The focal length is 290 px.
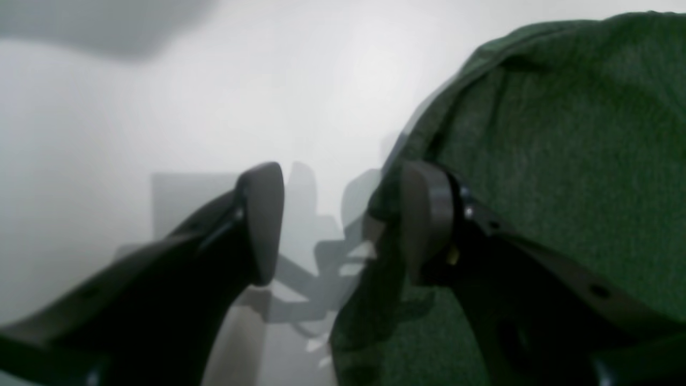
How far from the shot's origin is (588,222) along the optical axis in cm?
14.1

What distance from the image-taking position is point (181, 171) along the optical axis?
128 millimetres

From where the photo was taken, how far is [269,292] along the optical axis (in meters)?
0.143

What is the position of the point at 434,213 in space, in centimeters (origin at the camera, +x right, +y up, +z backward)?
(2.4, -0.5, -8.0)

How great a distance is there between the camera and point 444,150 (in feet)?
0.408

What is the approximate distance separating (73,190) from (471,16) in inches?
7.47

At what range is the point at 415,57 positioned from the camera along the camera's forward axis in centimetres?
12.6

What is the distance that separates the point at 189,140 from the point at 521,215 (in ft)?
0.502

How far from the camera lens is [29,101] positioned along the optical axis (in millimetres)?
117

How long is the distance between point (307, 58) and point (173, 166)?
75 mm

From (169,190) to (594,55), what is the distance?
8.10 inches

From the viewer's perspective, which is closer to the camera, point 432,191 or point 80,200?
point 432,191

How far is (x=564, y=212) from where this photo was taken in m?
0.139

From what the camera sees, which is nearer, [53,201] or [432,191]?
[432,191]

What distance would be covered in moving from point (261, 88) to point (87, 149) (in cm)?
7.9

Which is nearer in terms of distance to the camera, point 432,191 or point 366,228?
point 432,191

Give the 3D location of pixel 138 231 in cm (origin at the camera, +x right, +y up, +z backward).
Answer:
(-9.5, -1.6, -13.2)

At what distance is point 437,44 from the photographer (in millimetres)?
126

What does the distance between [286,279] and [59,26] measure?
14.1 cm

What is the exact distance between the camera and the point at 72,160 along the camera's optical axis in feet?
0.404

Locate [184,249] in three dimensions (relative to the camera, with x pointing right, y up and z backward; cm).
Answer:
(-3.7, -1.2, -6.6)
